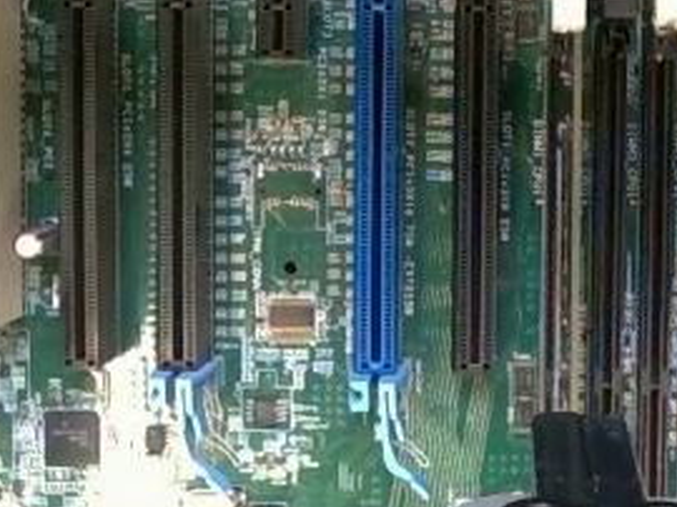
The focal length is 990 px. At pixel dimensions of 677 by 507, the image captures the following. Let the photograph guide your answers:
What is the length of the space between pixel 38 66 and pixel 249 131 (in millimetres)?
47

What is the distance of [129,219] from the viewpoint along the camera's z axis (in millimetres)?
223

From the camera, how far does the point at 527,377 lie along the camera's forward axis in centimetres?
21.4

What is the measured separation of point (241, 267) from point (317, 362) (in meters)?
0.026

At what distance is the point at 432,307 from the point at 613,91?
2.38 inches

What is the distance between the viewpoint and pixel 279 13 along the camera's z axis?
0.204 metres

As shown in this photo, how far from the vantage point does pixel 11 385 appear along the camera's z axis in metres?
0.232

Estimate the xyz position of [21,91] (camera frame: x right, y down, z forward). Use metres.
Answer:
(-0.066, -0.035, 0.220)

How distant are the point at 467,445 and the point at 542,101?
7.6 cm

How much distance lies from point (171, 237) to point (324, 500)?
0.218ft

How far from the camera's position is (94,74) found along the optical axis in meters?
0.211

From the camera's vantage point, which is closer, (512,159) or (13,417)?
(512,159)

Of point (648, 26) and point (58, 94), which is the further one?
point (58, 94)

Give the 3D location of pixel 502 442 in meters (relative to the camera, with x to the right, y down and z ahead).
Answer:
(0.036, 0.041, 0.217)

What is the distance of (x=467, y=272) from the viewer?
0.209 m

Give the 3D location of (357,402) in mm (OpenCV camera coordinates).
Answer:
(4, 30, 206)

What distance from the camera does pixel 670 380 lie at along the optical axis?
0.208 metres

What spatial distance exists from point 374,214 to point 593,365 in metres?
0.057

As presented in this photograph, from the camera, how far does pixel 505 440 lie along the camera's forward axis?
0.217 meters

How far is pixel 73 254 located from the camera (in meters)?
0.216
